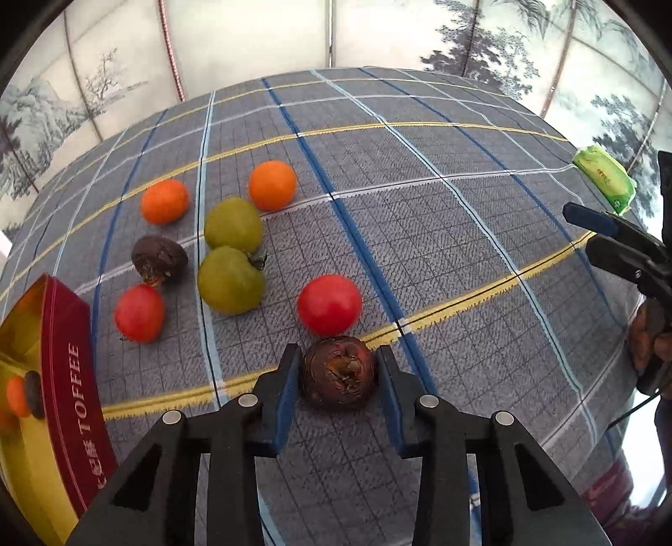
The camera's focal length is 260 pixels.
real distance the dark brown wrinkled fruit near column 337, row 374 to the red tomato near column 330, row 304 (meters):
0.030
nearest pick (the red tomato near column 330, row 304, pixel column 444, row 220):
red tomato near column 330, row 304
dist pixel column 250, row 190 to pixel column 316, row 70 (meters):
0.458
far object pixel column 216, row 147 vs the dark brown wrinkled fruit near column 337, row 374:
pixel column 216, row 147
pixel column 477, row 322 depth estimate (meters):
0.137
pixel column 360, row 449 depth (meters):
0.104
